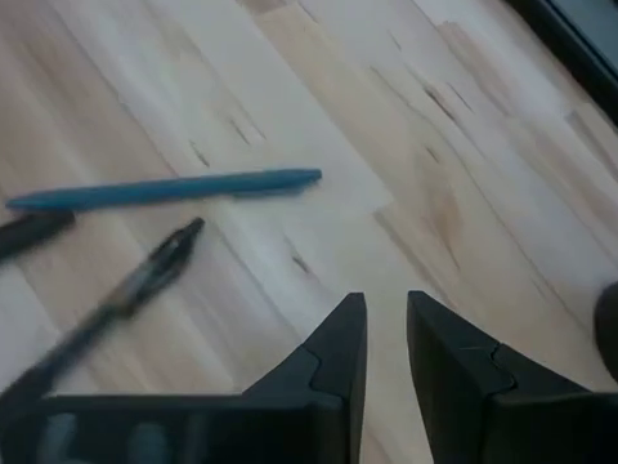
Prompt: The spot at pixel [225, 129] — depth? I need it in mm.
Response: 237 mm.

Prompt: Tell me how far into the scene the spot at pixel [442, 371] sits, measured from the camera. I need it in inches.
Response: 2.9 in.

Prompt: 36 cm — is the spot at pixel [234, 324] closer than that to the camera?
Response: Yes.

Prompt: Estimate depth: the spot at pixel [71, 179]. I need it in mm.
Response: 207 mm.

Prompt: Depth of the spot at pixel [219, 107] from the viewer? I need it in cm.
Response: 24.1 cm.

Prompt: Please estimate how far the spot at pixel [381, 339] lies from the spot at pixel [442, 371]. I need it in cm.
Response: 14.4 cm.

